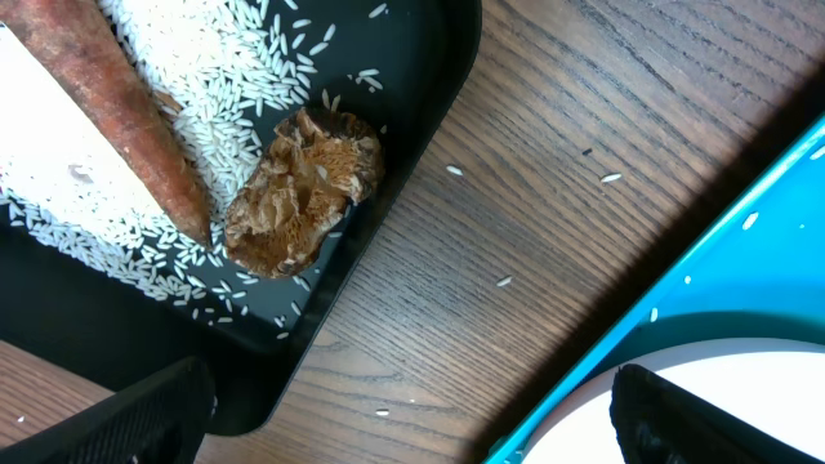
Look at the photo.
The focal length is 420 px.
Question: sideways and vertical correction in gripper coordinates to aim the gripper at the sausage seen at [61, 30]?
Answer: It's 4.2 in to the left and 2.8 in up.

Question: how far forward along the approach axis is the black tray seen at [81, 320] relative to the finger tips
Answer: It's 2.7 in.

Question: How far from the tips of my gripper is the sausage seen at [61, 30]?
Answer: Distance is 5.8 in.

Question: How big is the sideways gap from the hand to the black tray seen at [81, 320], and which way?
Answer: Estimate: 5.4 in to the left.

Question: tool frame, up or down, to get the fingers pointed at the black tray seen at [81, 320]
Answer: Shift down.

